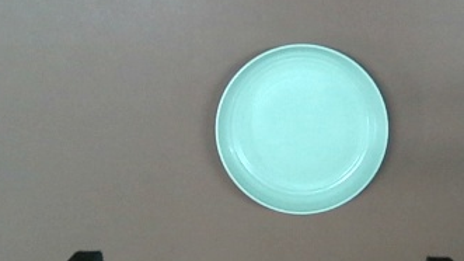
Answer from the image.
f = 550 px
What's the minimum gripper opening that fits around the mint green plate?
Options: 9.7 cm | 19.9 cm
19.9 cm
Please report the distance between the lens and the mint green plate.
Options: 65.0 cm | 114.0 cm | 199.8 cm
65.0 cm
